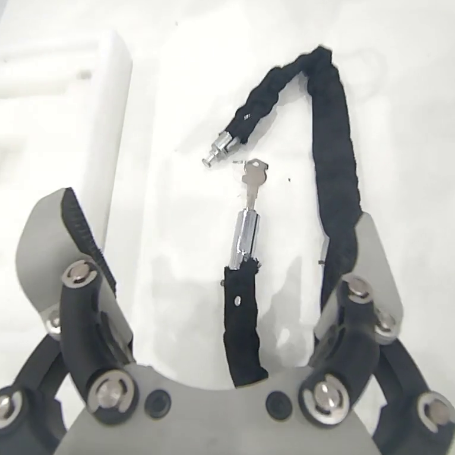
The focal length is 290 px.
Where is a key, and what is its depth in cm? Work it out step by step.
Pixel: (254, 176)
Edges: (247, 208), (258, 160)
Span in pixels = √((258 - 247)² + (208 - 160)²) = 49 px
Real span ≈ 4.6 cm
Distance = focal length · real span / span in pixels = 290 · 4.6 / 49 = 27.2 cm
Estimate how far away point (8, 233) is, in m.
0.232
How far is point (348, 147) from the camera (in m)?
0.246
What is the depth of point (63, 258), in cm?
8.4
